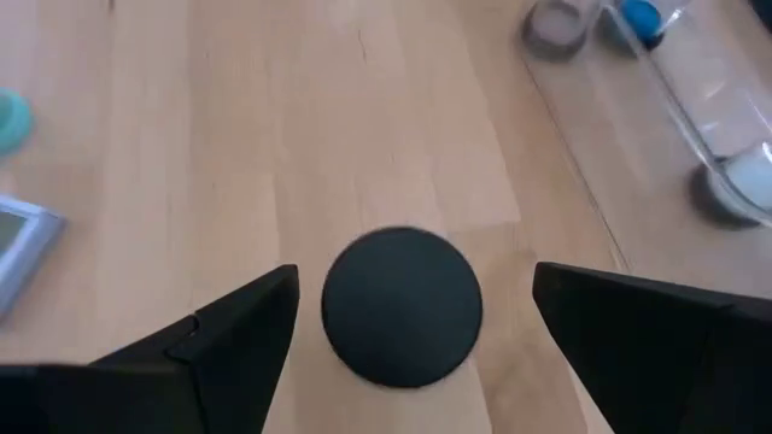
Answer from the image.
**How far do I shift left or right to line up with the black-capped hourglass seen at <402, 306> (centimeters)?**
left by 0.6

**what is distance of the black-capped hourglass seen at <402, 306> to the camera
In centimeters, please.**
11.0

